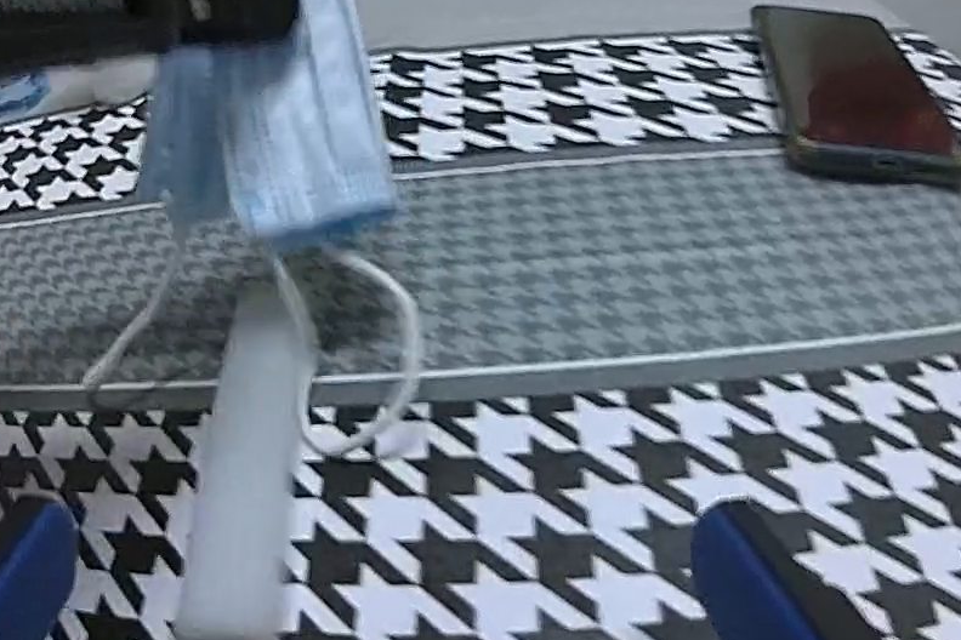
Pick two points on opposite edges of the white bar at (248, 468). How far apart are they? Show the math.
Actual size ≈ 2.4 cm
Opposite edges: (194, 462), (295, 474)
Apparent size = √((295 − 194)² + (474 − 462)²) = 102 px
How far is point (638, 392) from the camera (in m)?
0.177
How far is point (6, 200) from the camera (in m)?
0.334
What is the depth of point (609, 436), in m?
0.168
